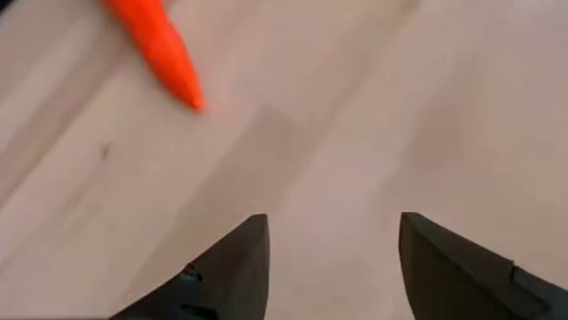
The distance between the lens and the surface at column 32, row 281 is 9.8 inches.
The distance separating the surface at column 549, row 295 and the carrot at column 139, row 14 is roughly 10.7 inches.
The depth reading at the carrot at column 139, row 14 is 10.6 inches.
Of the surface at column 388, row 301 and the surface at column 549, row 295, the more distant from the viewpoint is the surface at column 388, row 301.
